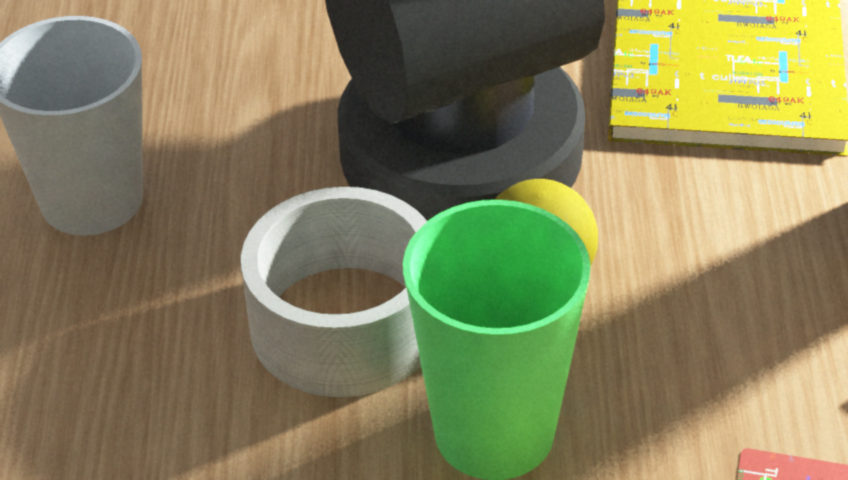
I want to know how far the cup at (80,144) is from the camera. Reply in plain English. That's 84.6 cm.
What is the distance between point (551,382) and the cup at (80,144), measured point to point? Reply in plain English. About 26.4 cm apart.
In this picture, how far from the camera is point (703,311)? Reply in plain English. 85.4 cm.
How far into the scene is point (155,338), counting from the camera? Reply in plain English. 84.8 cm or so.
